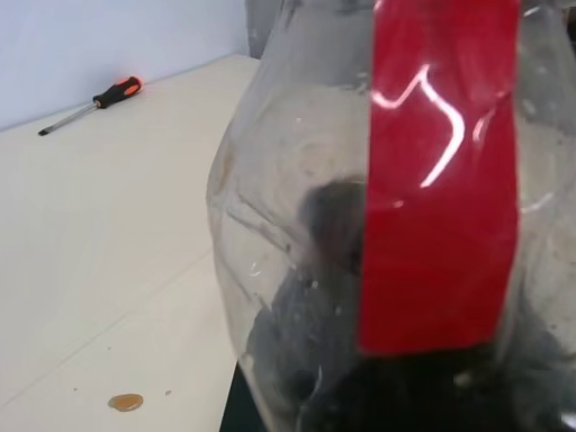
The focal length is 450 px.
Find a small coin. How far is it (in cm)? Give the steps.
Location: (126, 402)
Opposite edges: (108, 405), (143, 400)
Size in the image = √((143 - 108)² + (405 - 400)²) = 35 px
Physical size ≈ 2.0 cm
Depth = focal length · physical size / size in the image = 450 · 2.0 / 35 = 25.7 cm
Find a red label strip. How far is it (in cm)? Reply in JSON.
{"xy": [441, 163], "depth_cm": 6.0}
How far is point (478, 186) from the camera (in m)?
0.06
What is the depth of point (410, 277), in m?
0.06
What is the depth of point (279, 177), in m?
0.12
